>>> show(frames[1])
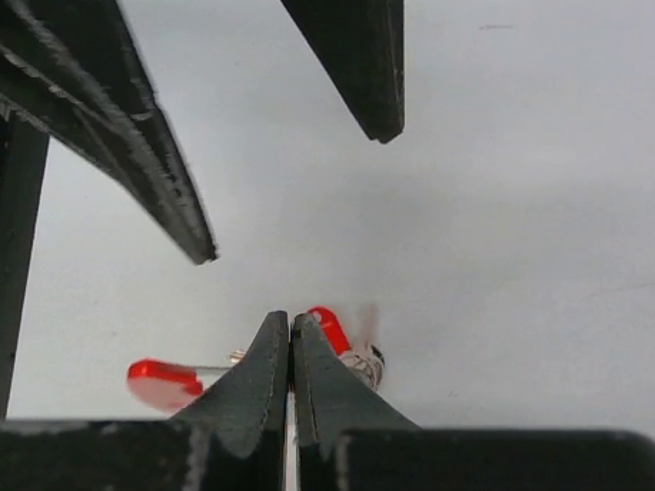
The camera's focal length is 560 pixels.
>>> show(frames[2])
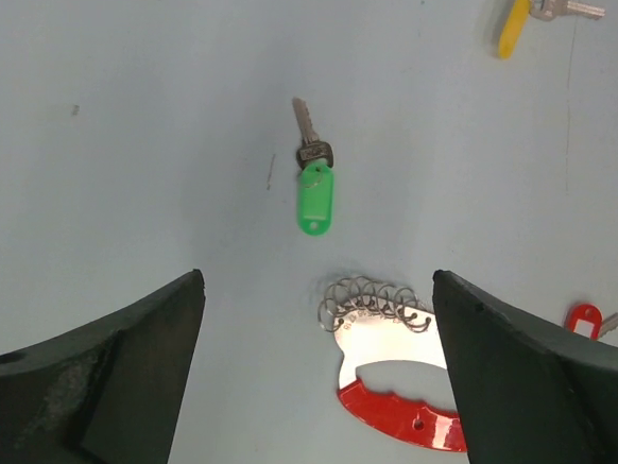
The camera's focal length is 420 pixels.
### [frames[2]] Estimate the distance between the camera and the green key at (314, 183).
Close to 27.8 cm.

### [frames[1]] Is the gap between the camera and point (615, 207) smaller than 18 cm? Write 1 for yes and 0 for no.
0

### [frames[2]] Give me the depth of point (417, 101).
Point (417, 101) sits about 28.1 cm away.

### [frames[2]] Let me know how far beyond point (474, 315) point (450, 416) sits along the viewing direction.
17.1 cm.

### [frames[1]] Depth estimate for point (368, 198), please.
36.6 cm.

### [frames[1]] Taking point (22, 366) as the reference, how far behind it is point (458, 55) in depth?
The gap is 9.6 cm.

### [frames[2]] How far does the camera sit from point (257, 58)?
Somewhere near 28.1 cm.

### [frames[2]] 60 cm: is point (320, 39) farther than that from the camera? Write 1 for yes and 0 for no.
0

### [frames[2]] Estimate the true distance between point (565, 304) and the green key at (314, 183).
They're about 19.3 cm apart.

